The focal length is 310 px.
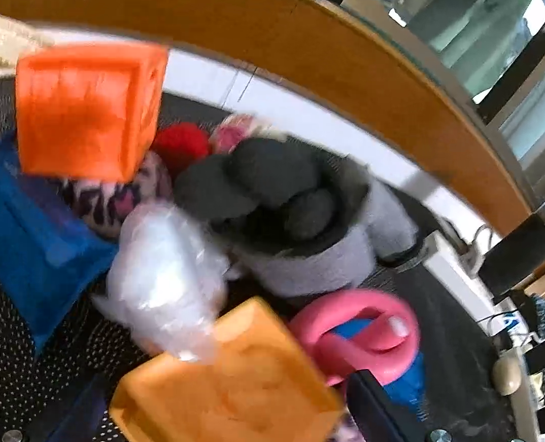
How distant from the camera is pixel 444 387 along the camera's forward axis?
21.7cm

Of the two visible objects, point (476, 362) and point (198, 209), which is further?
point (476, 362)

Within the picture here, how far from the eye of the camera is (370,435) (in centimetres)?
8.0

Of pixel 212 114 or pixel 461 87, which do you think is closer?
pixel 212 114

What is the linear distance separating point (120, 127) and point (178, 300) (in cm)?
7.1

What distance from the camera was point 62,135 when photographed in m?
0.098

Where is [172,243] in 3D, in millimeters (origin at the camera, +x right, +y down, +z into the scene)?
(-27, 6, 81)

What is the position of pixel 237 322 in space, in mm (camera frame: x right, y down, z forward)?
(-11, 32, 94)

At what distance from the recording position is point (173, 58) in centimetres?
28.7

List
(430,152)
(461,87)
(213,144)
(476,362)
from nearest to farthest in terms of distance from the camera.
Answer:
(213,144)
(476,362)
(430,152)
(461,87)

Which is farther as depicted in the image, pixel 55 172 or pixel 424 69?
pixel 424 69

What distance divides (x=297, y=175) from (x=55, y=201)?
0.296 feet

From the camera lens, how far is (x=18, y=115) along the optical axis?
87 mm

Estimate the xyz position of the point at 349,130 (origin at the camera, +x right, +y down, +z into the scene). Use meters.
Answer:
(0.104, -0.123, 0.398)

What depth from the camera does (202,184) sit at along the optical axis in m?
0.093

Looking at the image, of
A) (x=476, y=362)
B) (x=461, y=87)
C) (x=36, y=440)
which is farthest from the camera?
(x=461, y=87)

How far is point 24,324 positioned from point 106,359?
40 mm

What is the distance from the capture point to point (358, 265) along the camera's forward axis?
0.467 feet

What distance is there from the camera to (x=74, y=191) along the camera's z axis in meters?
0.115

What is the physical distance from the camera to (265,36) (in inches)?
11.29

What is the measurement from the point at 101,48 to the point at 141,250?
3.44 inches

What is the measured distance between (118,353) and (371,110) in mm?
385

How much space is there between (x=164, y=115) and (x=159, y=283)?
0.707 ft
